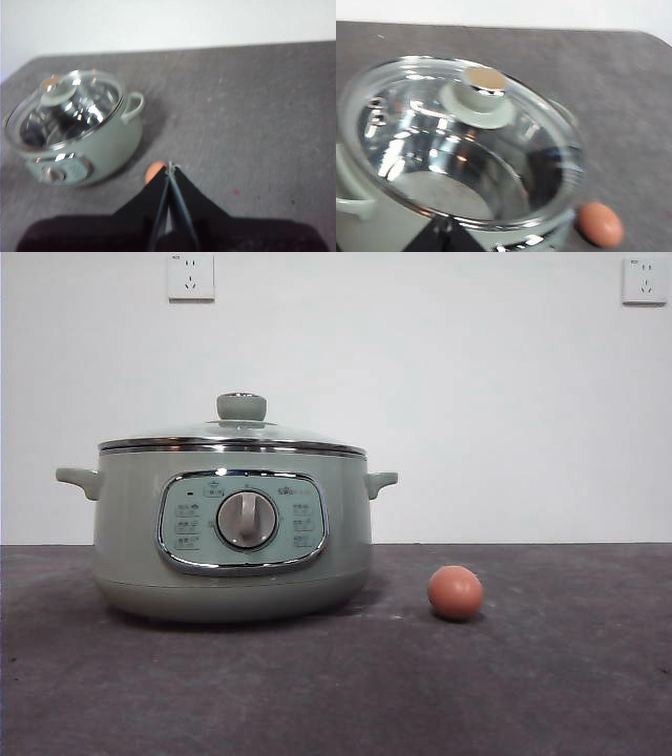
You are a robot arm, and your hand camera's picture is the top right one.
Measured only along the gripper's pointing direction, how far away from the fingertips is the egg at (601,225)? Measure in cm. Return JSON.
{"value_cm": 33}
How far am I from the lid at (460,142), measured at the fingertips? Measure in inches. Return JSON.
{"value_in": 15}
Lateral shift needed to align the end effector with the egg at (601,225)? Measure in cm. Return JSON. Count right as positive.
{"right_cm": 18}
